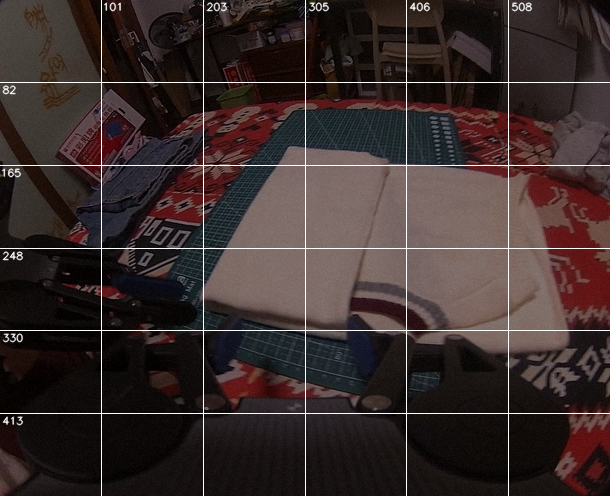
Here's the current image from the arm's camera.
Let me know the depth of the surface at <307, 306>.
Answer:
19.9 centimetres
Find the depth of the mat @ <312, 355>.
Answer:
19.7 centimetres
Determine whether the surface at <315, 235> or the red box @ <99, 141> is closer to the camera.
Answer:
the surface at <315, 235>
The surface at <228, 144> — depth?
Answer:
46.8 centimetres
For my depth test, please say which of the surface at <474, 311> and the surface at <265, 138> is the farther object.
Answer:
the surface at <265, 138>
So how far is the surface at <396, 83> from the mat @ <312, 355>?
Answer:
171.0 centimetres
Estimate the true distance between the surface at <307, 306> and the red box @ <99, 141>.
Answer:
160.5 centimetres
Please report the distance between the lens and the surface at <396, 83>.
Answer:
138.8 centimetres
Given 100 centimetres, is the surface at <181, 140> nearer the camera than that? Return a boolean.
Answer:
true
